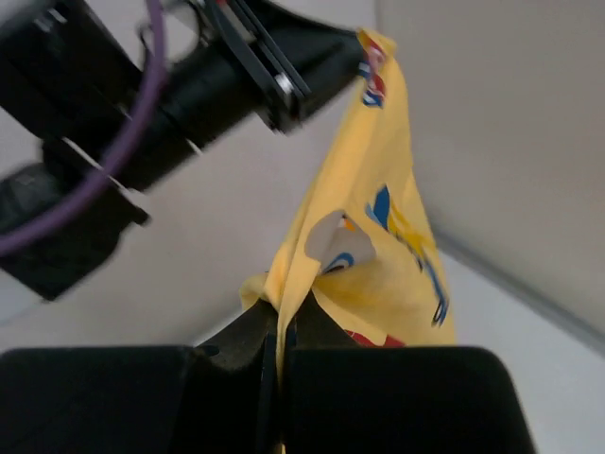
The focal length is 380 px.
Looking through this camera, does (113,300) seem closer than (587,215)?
No

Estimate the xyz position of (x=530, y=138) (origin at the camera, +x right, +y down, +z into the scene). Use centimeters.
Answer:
(31.2, -12.5, 50.9)

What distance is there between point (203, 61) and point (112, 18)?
0.824 ft

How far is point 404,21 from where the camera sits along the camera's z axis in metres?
0.587

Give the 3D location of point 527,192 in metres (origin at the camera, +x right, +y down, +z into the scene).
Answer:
(0.336, -0.056, 0.559)

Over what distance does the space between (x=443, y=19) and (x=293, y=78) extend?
0.418m

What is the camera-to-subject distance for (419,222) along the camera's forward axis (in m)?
0.210

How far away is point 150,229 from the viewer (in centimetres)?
55.7

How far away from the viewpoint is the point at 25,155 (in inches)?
16.48

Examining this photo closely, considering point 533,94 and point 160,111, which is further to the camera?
point 533,94

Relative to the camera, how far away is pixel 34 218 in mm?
208

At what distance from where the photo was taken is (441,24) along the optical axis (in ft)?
1.752

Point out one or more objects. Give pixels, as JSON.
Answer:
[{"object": "cloth", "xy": [373, 208]}]

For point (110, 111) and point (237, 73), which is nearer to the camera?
point (110, 111)

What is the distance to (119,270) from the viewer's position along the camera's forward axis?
562mm

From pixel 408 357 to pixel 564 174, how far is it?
22.81 inches

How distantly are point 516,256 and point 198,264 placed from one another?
54.9 centimetres

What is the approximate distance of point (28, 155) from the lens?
1.380 feet
